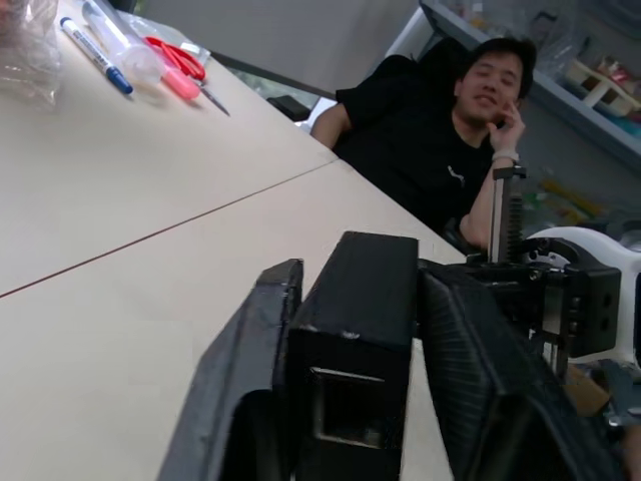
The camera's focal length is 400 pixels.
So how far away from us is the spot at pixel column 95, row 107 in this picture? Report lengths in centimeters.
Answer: ~34.4 centimeters
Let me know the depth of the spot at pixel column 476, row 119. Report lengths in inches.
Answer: ~41.0 inches
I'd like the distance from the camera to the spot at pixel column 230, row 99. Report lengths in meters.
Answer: ~0.594 meters
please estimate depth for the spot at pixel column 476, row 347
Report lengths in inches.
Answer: ~2.5 inches
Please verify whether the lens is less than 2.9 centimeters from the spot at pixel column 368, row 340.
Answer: nope
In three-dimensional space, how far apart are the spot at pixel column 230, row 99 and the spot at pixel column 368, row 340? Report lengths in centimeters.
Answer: ~59.4 centimeters
